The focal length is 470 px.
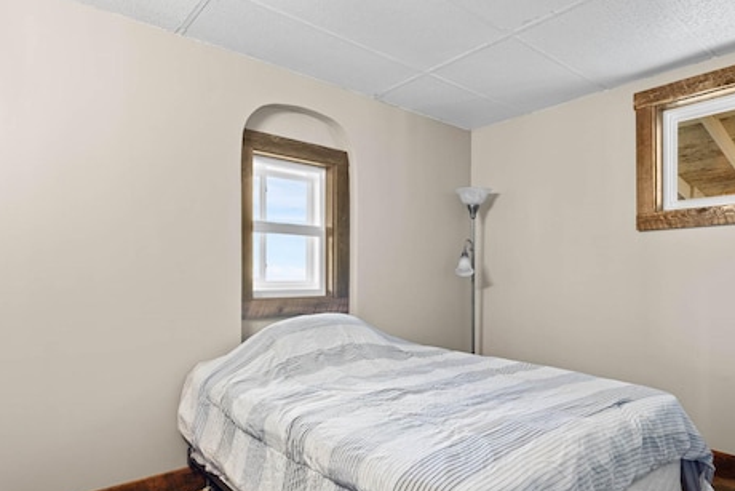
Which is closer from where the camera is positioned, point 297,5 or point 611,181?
point 297,5

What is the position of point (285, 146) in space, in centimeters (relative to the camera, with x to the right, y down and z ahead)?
(-48, -59, 296)

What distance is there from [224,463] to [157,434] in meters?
0.61

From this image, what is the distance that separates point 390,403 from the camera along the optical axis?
1.70 m

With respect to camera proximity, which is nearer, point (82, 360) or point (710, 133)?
point (82, 360)

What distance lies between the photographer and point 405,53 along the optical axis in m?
2.65

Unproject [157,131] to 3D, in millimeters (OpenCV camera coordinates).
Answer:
(-1013, -546, 2463)

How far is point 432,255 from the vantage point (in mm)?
3557

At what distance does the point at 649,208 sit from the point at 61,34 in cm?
316

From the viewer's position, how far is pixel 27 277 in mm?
2118

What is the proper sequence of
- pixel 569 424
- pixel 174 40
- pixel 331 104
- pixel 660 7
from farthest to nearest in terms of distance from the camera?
pixel 331 104, pixel 174 40, pixel 660 7, pixel 569 424

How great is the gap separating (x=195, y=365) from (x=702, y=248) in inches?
112

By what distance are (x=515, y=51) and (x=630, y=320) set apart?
177 cm

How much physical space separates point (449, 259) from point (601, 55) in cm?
175

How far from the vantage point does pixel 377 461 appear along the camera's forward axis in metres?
1.23

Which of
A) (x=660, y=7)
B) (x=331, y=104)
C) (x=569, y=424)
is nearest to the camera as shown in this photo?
(x=569, y=424)

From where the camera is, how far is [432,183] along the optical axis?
3590mm

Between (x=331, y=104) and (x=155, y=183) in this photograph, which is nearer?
(x=155, y=183)

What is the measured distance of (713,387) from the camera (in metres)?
2.40

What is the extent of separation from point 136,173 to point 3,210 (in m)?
0.52

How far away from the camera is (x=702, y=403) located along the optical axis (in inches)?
95.9

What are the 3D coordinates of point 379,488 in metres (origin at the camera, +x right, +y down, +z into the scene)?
(0.03, 0.63, 1.18)

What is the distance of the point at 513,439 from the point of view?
129 centimetres
